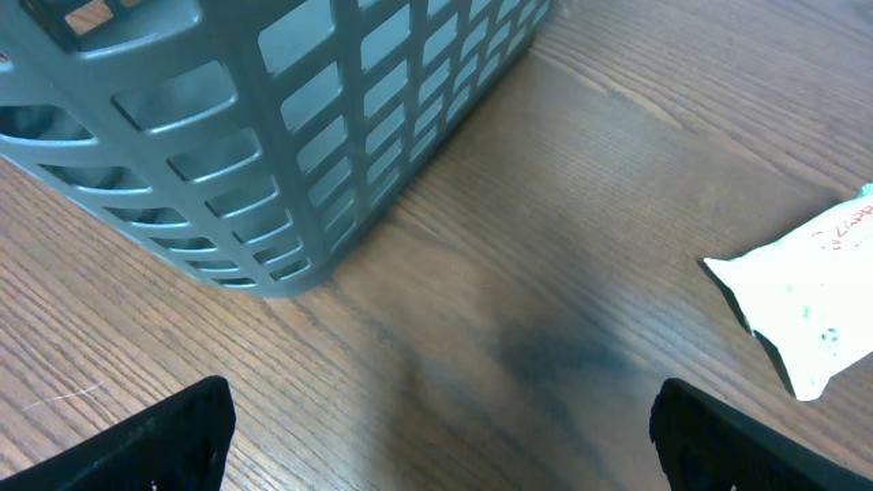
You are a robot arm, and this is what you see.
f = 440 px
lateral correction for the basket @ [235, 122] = left
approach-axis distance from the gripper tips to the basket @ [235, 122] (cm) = 4.6
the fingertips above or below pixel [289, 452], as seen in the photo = above
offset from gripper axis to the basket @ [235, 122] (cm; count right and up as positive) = -5.2, 5.1
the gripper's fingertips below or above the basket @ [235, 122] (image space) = below
